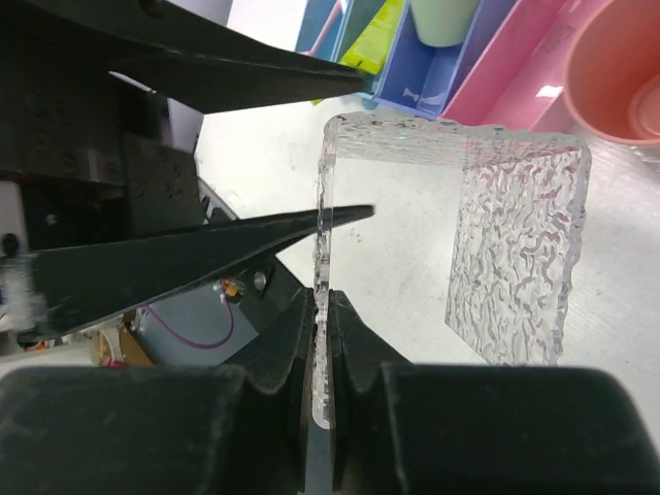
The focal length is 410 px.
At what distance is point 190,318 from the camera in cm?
85.9

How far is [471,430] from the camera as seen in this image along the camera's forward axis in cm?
3.0

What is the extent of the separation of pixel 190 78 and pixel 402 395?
0.141 metres

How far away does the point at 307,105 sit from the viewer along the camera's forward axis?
577 millimetres

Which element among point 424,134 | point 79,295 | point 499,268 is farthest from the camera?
point 499,268

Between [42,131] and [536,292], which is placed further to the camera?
[536,292]

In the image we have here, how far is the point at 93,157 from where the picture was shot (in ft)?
0.416

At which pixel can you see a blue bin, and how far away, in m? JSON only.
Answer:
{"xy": [413, 77], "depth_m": 0.418}

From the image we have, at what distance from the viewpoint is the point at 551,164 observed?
0.472 feet

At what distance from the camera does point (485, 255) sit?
7.49 inches

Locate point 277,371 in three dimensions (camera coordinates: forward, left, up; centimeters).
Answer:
(7.3, 0.9, -2.3)

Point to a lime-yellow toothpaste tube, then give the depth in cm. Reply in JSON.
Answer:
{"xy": [376, 35], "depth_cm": 39.5}

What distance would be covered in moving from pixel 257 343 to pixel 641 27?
0.298m

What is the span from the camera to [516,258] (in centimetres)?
16.6

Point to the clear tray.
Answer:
(516, 259)

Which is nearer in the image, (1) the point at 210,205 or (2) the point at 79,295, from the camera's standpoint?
(2) the point at 79,295

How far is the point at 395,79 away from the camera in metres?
0.401

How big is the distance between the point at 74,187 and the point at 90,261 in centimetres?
3.8

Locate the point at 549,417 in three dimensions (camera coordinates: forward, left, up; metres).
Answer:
(0.030, -0.017, -0.013)

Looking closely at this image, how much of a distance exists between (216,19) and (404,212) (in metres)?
0.557
